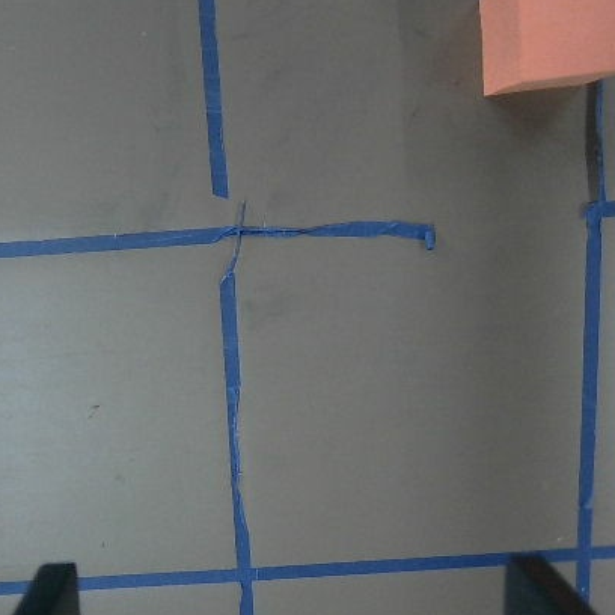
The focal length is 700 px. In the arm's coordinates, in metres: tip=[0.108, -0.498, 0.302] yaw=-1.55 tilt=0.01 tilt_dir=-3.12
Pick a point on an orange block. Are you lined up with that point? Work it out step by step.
Orange block: pixel (555, 18)
Where the gripper would land: (257, 357)
Error right in the picture ≈ 0.160 m
Error up in the picture ≈ 0.191 m
Picture right, in the arm's axes = (cos(yaw), sin(yaw)) = (cos(-1.55), sin(-1.55)) = (0.021, -1.000)
Picture up, in the arm's axes = (-sin(yaw), cos(yaw)) = (1.000, 0.021)
Move = error right · picture right + error up · picture up = 0.160 · (0.021, -1.000) + 0.191 · (1.000, 0.021) = (0.194, -0.156) m
New position = tip + move = (0.108, -0.498) + (0.194, -0.156) = (0.302, -0.654) m
Distance to move = √(0.194² + (-0.156)²) = 0.249 m
Lined up (within 0.02 m)? 0.249 ≥ 0.02, so no
